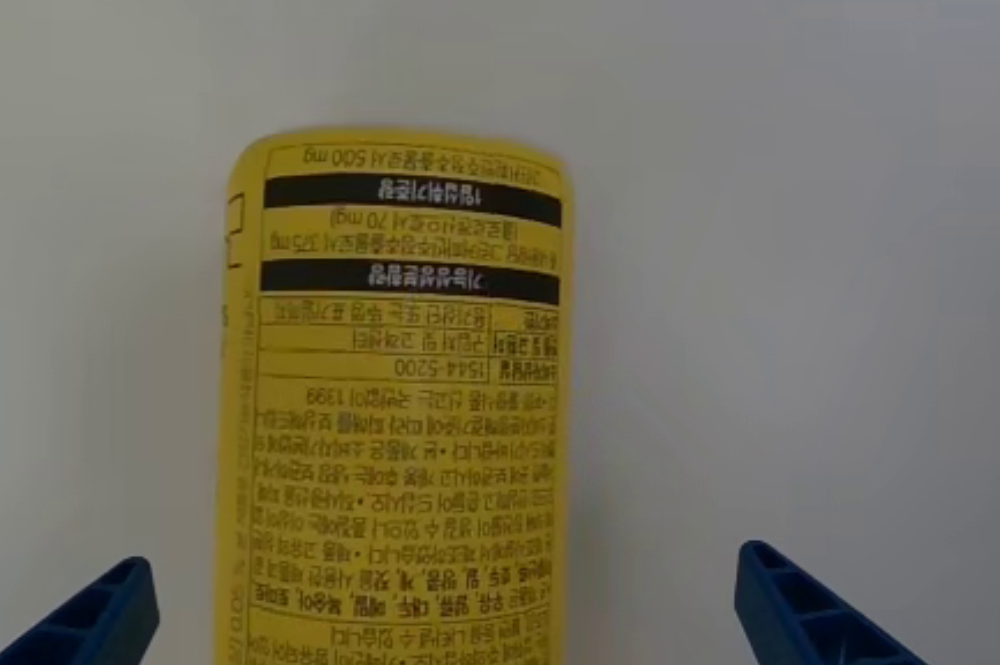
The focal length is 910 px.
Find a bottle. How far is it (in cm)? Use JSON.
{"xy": [389, 573], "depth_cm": 13.6}
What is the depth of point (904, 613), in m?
0.192
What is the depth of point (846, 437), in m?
0.194
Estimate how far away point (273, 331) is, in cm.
14.4
